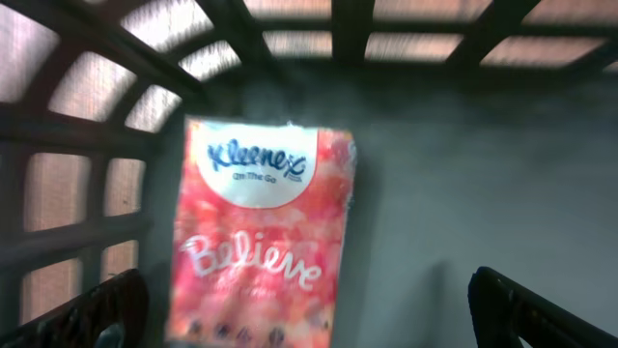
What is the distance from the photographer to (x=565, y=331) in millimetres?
63

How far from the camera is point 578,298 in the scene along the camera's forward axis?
0.107m

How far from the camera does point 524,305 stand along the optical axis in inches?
2.84

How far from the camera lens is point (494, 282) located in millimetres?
82

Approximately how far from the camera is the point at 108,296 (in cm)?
7.7

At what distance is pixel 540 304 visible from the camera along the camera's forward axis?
0.071m

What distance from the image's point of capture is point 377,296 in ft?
0.381

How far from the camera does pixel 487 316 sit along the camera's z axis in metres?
0.083

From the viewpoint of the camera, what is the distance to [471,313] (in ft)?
0.300
